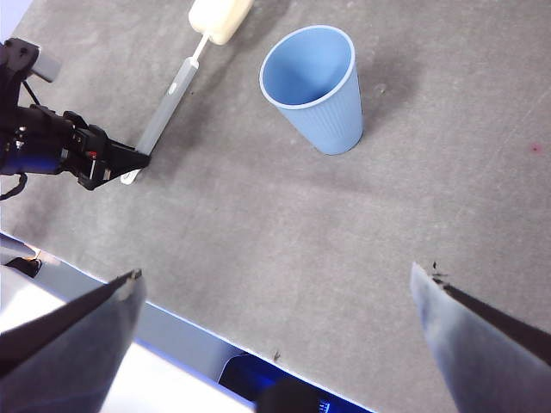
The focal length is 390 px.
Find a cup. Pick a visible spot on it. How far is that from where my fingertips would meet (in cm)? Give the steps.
Where the fingertips would meet: pixel (281, 280), depth ≈ 13.4 cm
Cup: pixel (314, 86), depth ≈ 39.9 cm
Forward = object depth − fingertip depth = 39.9 − 13.4 = 26.5 cm
Right of the fingertips ≈ 3.3 cm
Down from the fingertips ≈ -14.8 cm
Straight-line distance = √(forward² + right² + down²) = √(26.5² + 3.3² + (-14.8)²) = 30.5 cm
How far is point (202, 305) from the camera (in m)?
0.406
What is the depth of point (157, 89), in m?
0.553
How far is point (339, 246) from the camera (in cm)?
37.2
